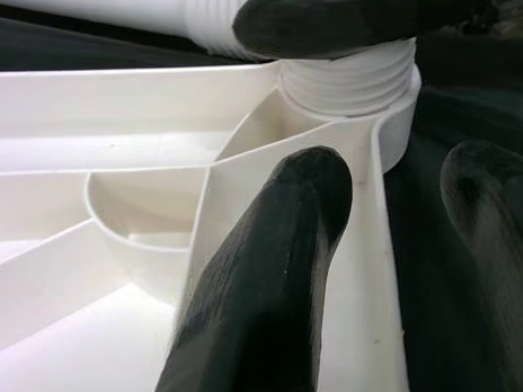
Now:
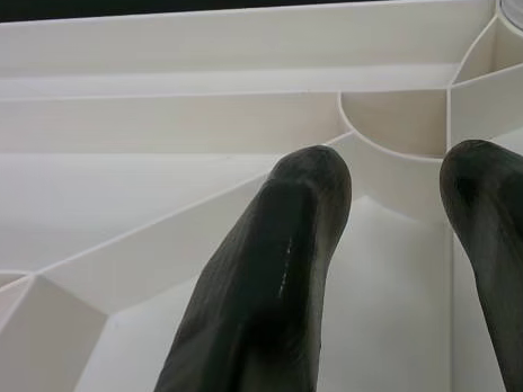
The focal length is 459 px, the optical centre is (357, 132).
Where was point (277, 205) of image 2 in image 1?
on the gripper
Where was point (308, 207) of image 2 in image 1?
on the gripper
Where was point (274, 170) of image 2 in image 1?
on the gripper
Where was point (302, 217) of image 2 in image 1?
on the gripper
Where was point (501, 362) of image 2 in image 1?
on the gripper
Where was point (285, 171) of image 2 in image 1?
on the gripper
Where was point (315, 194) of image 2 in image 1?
on the gripper
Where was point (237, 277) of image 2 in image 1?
on the gripper
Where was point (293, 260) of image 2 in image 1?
on the gripper
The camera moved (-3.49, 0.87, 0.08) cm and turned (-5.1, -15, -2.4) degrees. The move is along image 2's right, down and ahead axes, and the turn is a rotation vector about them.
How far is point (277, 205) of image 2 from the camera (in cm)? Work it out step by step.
In image 1: it moves with the camera, so can't triangulate
Depth: about 7.1 cm
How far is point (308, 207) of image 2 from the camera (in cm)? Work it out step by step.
In image 1: it moves with the camera, so can't triangulate
Depth: about 7.2 cm
